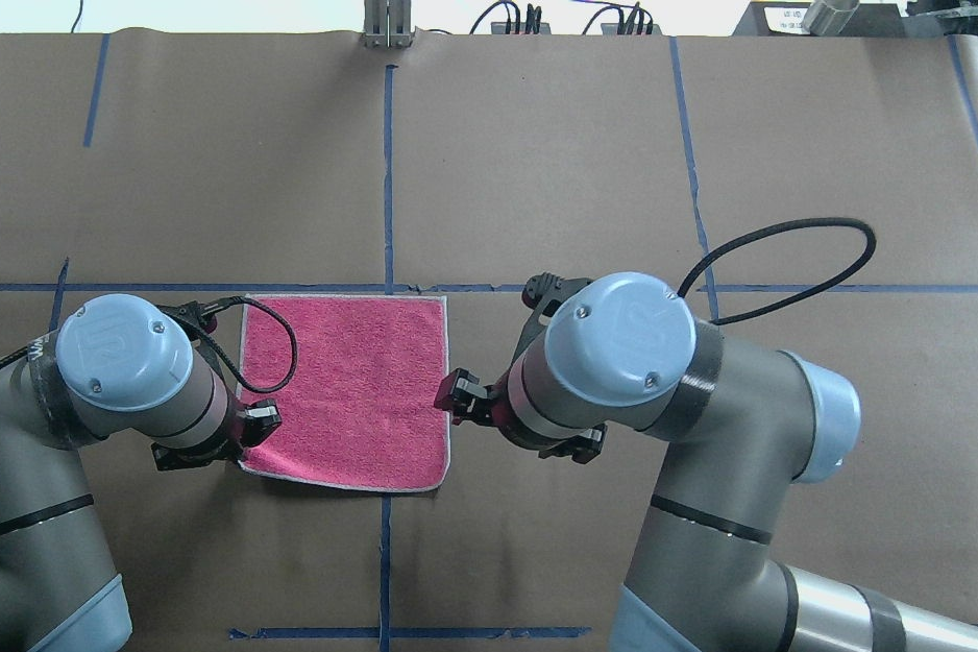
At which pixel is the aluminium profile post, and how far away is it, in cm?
(386, 24), 99.2 cm
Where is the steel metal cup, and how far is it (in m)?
(824, 17), 1.078 m
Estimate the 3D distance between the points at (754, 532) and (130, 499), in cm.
62.8
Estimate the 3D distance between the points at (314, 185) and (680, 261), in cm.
47.5
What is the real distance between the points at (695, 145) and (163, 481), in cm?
80.1
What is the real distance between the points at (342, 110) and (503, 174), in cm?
23.6
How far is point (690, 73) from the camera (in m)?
1.021
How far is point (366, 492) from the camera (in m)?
0.808
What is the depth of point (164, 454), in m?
0.690
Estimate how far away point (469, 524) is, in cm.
79.5
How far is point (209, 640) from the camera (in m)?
0.755
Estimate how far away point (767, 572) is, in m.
0.444
